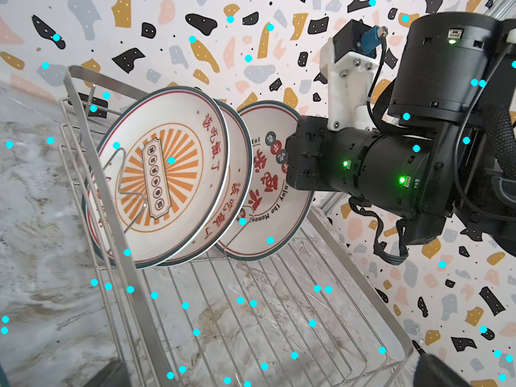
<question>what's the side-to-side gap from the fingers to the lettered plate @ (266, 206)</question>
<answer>left: 0.2 centimeters</answer>
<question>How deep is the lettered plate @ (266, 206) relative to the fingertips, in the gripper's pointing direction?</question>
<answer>28.9 centimeters</answer>
